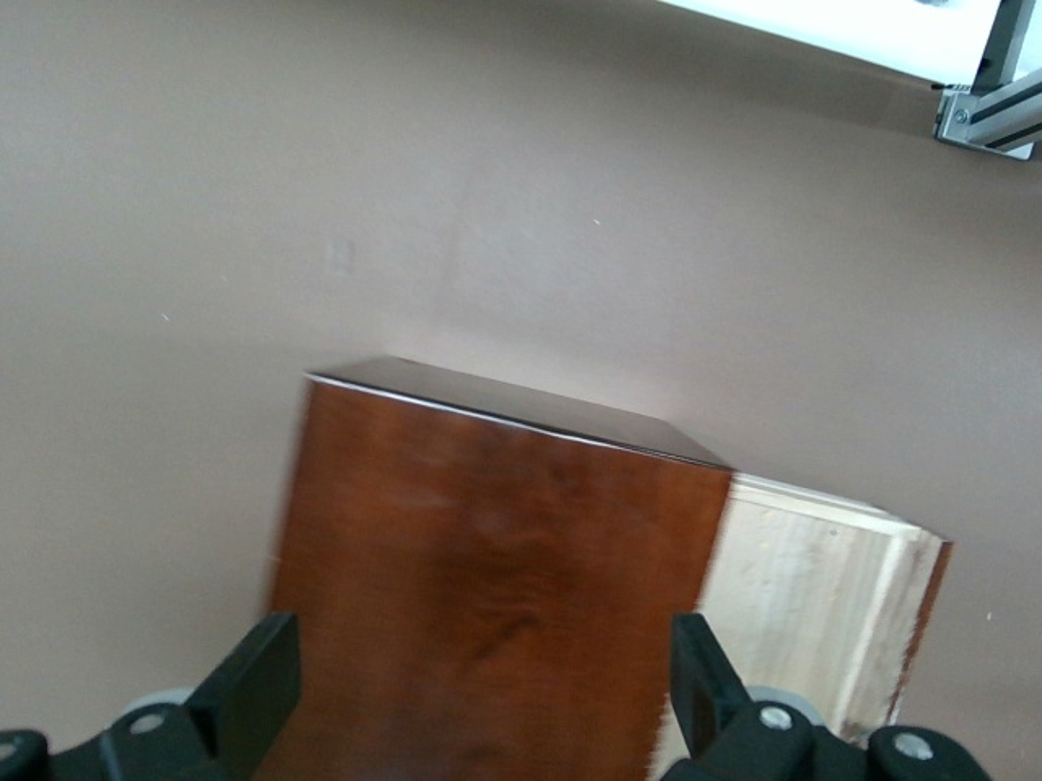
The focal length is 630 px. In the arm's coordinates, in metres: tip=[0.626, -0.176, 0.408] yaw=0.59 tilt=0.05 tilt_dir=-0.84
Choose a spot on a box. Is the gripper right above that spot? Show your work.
Box: at (489, 570)
Where the gripper would land: (506, 456)
Error right in the picture ≈ -0.012 m
Error up in the picture ≈ -0.069 m
Picture right, in the arm's axes = (cos(yaw), sin(yaw)) = (cos(0.59), sin(0.59)) = (0.831, 0.556)
Picture up, in the arm's axes = (-sin(yaw), cos(yaw)) = (-0.556, 0.831)
Move = error right · picture right + error up · picture up = -0.012 · (0.831, 0.556) + (-0.069) · (-0.556, 0.831) = (0.028, -0.064) m
Goal = tip + move = (0.626, -0.176) + (0.028, -0.064) = (0.654, -0.240) m
Distance to move = √(0.028² + (-0.064)²) = 0.070 m
Lined up (within 0.02 m)? 0.070 ≥ 0.02, so no
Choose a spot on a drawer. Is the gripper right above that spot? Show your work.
Drawer: at (814, 602)
Where the gripper would land: (506, 456)
Error right in the picture ≈ 0.230 m
Error up in the picture ≈ -0.141 m
Picture right, in the arm's axes = (cos(yaw), sin(yaw)) = (cos(0.59), sin(0.59)) = (0.831, 0.556)
Picture up, in the arm's axes = (-sin(yaw), cos(yaw)) = (-0.556, 0.831)
Move = error right · picture right + error up · picture up = 0.230 · (0.831, 0.556) + (-0.141) · (-0.556, 0.831) = (0.270, 0.011) m
Goal = tip + move = (0.626, -0.176) + (0.270, 0.011) = (0.896, -0.165) m
Distance to move = √(0.270² + 0.011²) = 0.270 m
Lined up (within 0.02 m)? 0.270 ≥ 0.02, so no
